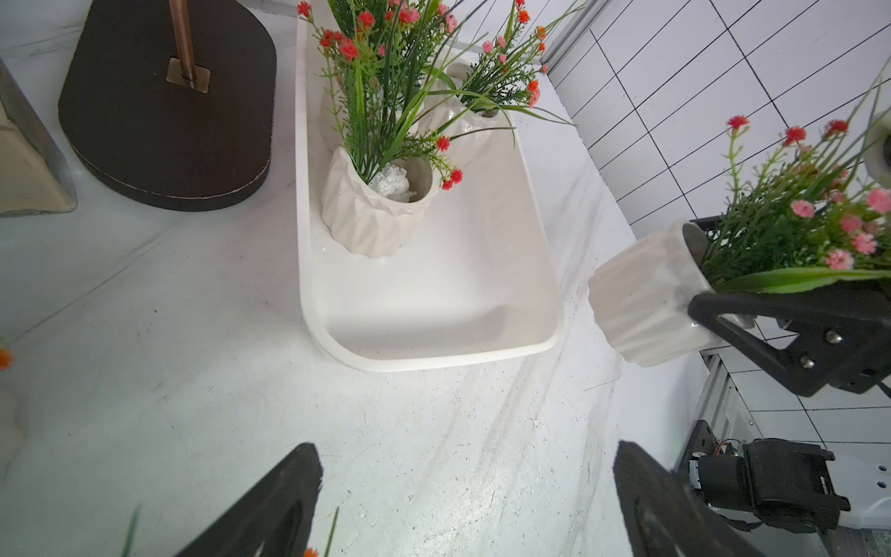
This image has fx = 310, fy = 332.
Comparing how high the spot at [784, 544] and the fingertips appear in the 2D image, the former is lower.
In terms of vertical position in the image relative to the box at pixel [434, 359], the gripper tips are further down.
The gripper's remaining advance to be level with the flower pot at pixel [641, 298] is 13.7 cm.
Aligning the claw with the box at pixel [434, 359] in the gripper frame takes 1.7 cm to the left and 6.3 cm down.
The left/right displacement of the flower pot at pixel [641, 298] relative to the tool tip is 13.4 cm to the right.
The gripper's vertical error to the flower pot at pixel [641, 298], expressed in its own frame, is 2.8 cm down.
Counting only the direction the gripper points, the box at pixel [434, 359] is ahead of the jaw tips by 11.6 cm.
